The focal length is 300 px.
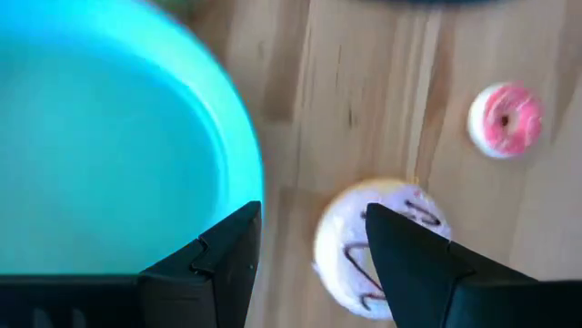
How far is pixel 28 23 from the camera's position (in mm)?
158

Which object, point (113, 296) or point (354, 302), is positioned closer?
point (113, 296)

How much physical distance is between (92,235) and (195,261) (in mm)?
159

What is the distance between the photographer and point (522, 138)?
22.2 cm

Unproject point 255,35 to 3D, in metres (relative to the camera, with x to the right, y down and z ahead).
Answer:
(-0.024, -0.086, 0.193)

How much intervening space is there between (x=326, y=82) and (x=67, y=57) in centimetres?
15.8

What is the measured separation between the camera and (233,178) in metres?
0.18

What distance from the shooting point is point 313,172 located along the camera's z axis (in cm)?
20.9

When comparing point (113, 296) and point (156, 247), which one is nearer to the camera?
point (113, 296)

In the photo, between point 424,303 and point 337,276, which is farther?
point 337,276

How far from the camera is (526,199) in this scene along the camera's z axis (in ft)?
0.81

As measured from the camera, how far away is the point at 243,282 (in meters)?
0.08

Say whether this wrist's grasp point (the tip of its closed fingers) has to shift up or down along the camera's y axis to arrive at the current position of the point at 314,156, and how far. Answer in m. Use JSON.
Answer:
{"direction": "up", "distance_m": 0.027}

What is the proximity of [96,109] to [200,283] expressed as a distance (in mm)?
170

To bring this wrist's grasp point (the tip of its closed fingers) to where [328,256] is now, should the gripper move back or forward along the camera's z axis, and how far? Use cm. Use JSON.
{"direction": "forward", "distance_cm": 8.0}

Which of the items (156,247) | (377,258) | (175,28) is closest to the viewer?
(377,258)

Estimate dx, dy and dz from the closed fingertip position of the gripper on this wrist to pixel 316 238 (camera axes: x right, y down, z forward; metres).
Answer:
(0.005, 0.029, 0.089)

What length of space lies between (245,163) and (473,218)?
189 mm

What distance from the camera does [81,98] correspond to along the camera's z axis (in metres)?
0.17

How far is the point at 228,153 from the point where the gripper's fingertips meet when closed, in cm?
9.1

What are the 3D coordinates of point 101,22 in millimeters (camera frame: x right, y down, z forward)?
(-106, -80, 161)

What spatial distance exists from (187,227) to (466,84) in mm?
229

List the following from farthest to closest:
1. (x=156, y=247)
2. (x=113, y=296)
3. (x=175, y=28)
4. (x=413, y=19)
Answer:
(x=413, y=19) > (x=156, y=247) > (x=175, y=28) > (x=113, y=296)

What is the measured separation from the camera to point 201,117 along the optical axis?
183mm

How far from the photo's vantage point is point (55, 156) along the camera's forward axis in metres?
0.17

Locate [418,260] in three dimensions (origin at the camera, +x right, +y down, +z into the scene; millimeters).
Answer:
(31, 23, 72)

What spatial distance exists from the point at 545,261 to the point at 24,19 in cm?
40.9
